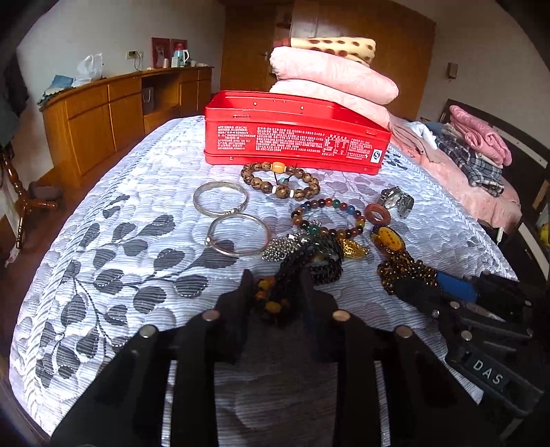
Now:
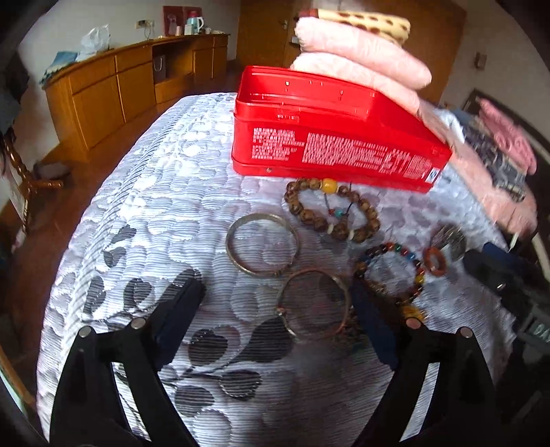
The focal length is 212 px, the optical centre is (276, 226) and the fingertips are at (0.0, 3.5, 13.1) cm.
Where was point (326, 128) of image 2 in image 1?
[270, 122]
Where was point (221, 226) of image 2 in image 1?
[192, 190]
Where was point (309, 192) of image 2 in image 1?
[262, 172]
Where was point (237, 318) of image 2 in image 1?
[195, 241]
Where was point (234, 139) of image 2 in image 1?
[205, 137]
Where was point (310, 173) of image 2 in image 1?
[263, 159]
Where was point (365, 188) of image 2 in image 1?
[313, 170]
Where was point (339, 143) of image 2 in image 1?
[283, 133]
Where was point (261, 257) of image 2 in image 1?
[218, 206]
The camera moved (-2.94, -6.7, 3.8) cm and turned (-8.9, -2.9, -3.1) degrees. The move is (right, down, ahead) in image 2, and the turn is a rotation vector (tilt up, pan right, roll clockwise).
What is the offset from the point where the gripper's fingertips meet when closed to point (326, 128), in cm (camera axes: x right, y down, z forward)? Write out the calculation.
In image 1: (270, 122)
Lens distortion: too large to triangulate
Estimated depth ≈ 15.4 cm
Right of the camera ≈ 4.0 cm
Down from the camera ≈ -7.8 cm
From the fingertips = (right, down, depth) - fingertips = (4.0, -7.8, 15.4) - (0.0, 3.5, 13.1) = (4.0, -11.3, 2.3) cm
Between the fingers? no
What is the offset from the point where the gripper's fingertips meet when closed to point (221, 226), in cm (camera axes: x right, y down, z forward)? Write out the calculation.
In image 1: (192, 190)
Lens distortion: small
Corrected for the turn = (192, 190) rotated by (8.9, 2.9, 3.1) degrees = (204, 152)
Disparity in y = 152 - 226 = -74 px
Pixels from centre = 152 - 226 = -74 px
Depth = (focal length × move down - pixels from centre × move ahead) / disparity = (212 × (-6.7) - (-74) × 3.8) / (-74) = (-1420.4 - (-281.2)) / (-74) = -1139.2 / (-74) = 15.4 cm
Right of the camera = (x - centre x) × depth / focal length = (221 - 276) × 15.4 / 212 = -4.0 cm
Down from the camera = (y - centre y) × depth / focal length = (226 - 226) × 15.4 / 212 = 0.0 cm
From the fingertips = (right, down, depth) - fingertips = (-4.0, 0.0, 15.4) - (0.0, 3.5, 13.1) = (-4.0, -3.5, 2.3) cm
Between the fingers? no
